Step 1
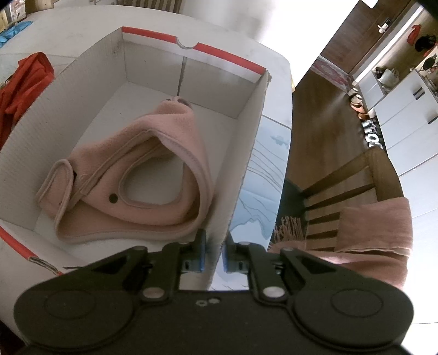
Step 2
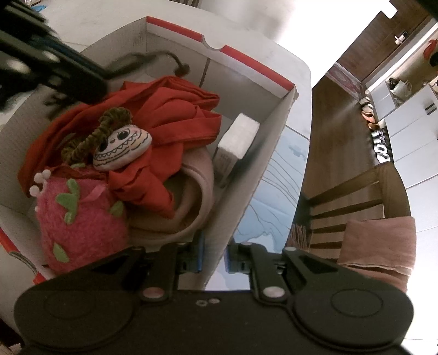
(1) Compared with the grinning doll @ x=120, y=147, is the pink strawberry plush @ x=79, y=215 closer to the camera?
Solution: Yes.
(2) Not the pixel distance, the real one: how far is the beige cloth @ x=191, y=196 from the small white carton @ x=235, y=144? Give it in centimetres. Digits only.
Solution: 6.0
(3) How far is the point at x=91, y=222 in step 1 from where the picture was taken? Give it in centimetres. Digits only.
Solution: 19.1
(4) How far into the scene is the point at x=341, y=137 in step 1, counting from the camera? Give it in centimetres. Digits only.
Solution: 155.3
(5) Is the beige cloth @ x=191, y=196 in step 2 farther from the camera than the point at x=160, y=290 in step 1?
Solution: Yes.
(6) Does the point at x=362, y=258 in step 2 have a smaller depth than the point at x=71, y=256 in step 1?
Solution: No.
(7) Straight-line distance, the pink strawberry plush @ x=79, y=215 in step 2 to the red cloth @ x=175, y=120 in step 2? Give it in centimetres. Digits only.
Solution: 11.4
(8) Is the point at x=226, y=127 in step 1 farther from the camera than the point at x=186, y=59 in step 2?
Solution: Yes.
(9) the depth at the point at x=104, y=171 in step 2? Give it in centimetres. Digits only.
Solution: 13.1
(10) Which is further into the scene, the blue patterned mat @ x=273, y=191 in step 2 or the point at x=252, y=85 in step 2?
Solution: blue patterned mat @ x=273, y=191 in step 2
